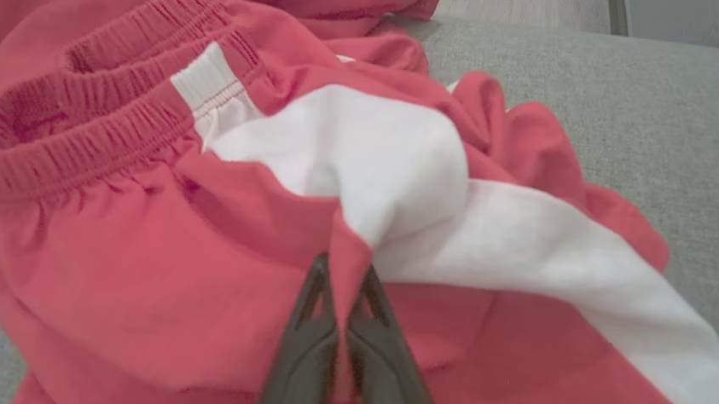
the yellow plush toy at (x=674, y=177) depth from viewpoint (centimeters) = not found
point (x=165, y=124) camera distance (centimeters) = 16.3
measured depth of the elastic waistband at (x=76, y=145) (centimeters) = 15.2
